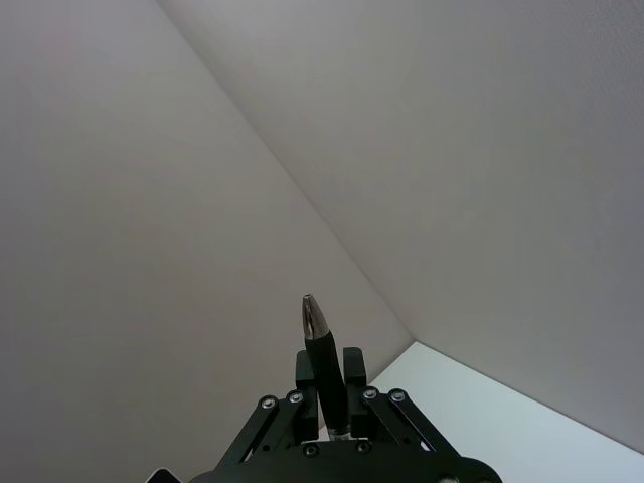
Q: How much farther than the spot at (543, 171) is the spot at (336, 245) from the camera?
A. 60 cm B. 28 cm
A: A
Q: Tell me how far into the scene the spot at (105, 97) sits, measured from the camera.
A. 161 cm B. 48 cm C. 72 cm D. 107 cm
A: C
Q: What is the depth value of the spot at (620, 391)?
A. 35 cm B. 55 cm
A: A
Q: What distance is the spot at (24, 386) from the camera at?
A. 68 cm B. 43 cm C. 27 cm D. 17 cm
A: A
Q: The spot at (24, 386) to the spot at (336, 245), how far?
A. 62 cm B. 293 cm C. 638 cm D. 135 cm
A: A
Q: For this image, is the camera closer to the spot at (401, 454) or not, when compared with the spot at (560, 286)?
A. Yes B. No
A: A
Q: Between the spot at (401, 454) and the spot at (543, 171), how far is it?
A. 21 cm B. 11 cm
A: A
